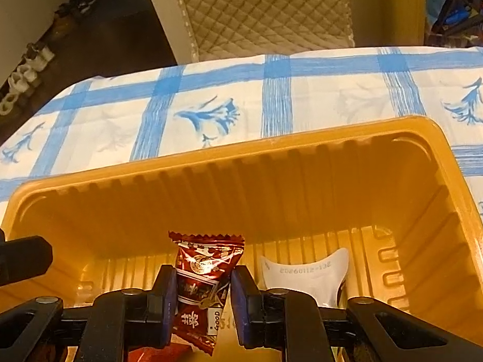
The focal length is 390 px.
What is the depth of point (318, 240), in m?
0.236
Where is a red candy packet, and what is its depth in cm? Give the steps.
Pixel: (205, 262)
Endpoints: (200, 348), (206, 235)
Apparent span = sqrt((206 - 200)**2 + (348 - 235)**2) = 113 px
True span ~ 4.4 cm
Distance from the camera = focal length * true span / apparent span = 390 * 4.4 / 113 = 15.2 cm
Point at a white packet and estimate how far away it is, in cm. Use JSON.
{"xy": [320, 278], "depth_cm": 20.6}
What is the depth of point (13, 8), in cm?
206.1
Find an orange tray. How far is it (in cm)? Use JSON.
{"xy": [383, 189], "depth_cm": 21.0}
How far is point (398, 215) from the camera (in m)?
0.211
